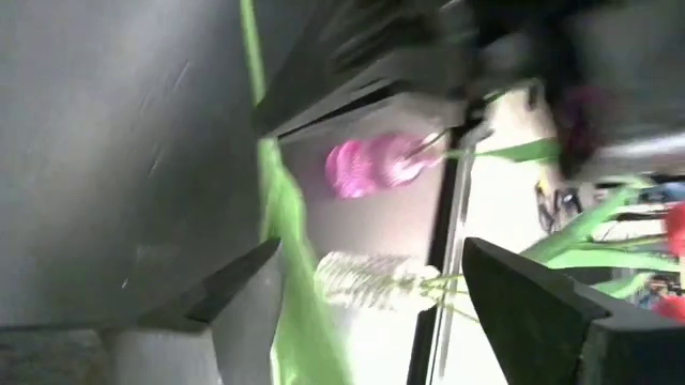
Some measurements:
estimated width of the purple vase at (371, 165): 5.7cm.
